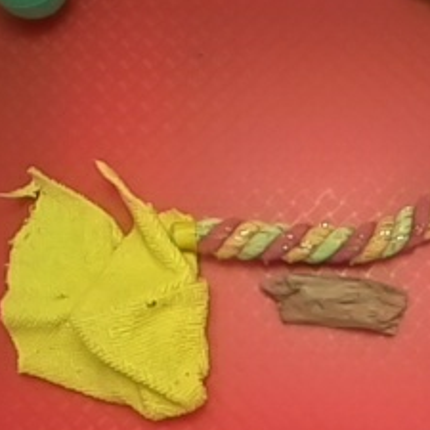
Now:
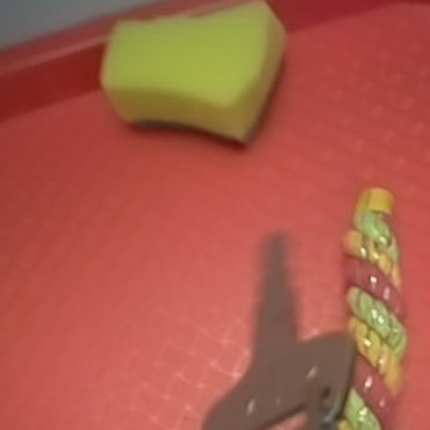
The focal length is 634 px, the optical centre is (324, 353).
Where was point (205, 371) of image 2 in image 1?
[417, 172]
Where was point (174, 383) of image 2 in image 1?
[395, 173]
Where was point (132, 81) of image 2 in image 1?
out of view
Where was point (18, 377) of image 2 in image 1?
[291, 136]
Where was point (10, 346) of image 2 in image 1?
[290, 114]
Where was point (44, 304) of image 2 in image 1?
[320, 93]
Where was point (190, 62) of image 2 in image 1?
out of view
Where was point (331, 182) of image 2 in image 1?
out of view
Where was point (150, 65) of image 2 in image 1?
out of view
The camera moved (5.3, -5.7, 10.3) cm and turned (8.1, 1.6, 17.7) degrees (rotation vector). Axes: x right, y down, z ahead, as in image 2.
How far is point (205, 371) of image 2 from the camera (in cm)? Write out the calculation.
Same point in image 1: (417, 172)
Lens distortion: small
Without the rotation = (417, 172) rotated by (-8.1, -1.6, -17.7) degrees = (353, 249)
Parallax in x = 353 - 205 = 148 px
Pixels from centre = 353 - 324 = 29 px
Depth = (focal length * move right - pixels from centre * move ahead) / parallax = (634 * 5.3 - 29 * 10.3) / 148 = (3360.2 - 298.7) / 148 = 3061.5 / 148 = 20.7 cm
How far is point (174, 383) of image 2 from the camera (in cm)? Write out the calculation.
Same point in image 1: (395, 173)
Lens distortion: small
Without the rotation = (395, 173) rotated by (-8.1, -1.6, -17.7) degrees = (333, 256)
Parallax in x = 333 - 174 = 159 px
Pixels from centre = 333 - 324 = 9 px
Depth = (focal length * move right - pixels from centre * move ahead) / parallax = (634 * 5.3 - 9 * 10.3) / 159 = (3360.2 - 92.7) / 159 = 3267.5 / 159 = 20.6 cm
